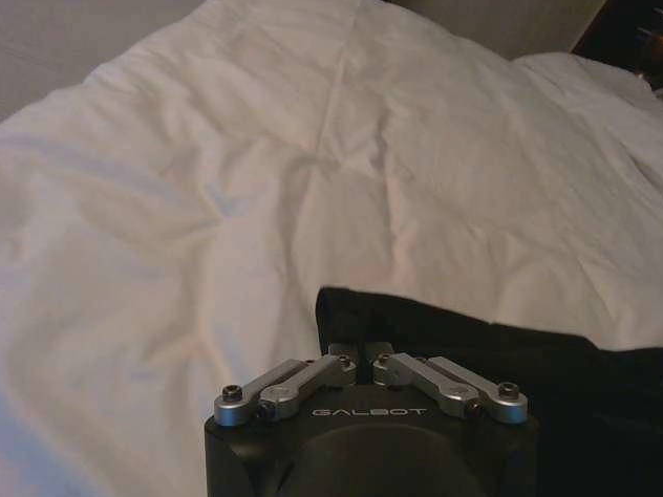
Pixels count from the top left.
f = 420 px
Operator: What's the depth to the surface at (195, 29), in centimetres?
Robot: Close to 65.8 cm.
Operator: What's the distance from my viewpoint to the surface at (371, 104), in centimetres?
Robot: The surface at (371, 104) sits about 65.9 cm away.
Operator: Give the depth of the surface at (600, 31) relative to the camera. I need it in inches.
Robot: Estimated at 119.8 in.
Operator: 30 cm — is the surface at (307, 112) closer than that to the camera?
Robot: No.
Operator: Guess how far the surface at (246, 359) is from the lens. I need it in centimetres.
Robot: It's 28.1 cm away.
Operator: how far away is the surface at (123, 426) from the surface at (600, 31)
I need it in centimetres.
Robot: ~390.1 cm
